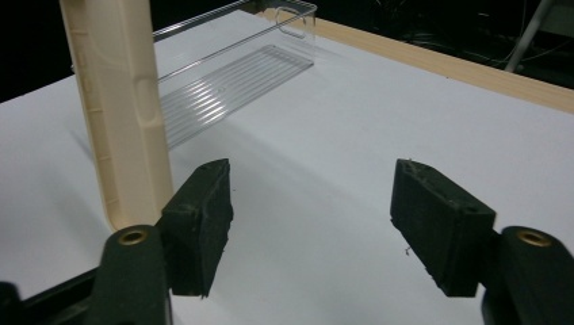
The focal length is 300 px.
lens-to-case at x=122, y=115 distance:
5.8 inches
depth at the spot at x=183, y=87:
14.8 inches
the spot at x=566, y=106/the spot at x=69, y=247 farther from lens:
The spot at x=566, y=106
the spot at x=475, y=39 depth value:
60.7 inches
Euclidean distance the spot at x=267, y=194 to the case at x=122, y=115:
5.2 inches
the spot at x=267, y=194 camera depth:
9.9 inches
